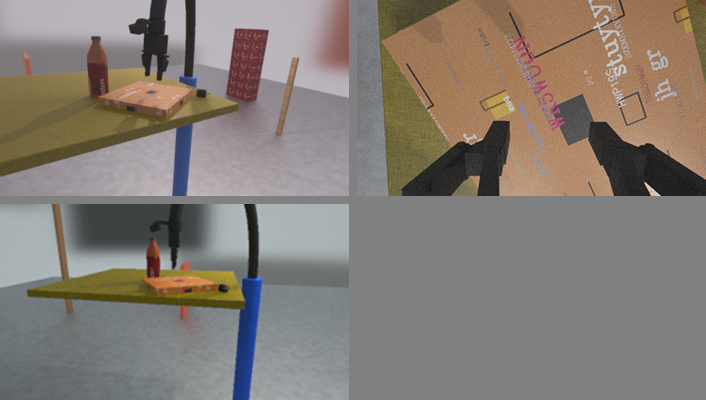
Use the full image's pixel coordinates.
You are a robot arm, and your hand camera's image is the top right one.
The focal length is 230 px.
### Please report the distance between the lens and the spot at [541, 82].
A. 4.8 cm
B. 20.4 cm
C. 9.9 cm
D. 2.4 cm
B

### Which object has the greater depth, the spot at [396, 110] or the spot at [399, 57]?
A. the spot at [399, 57]
B. the spot at [396, 110]
B

### From this vantage point, how far off is the spot at [546, 38]?
A. 38.3 cm
B. 19.2 cm
B

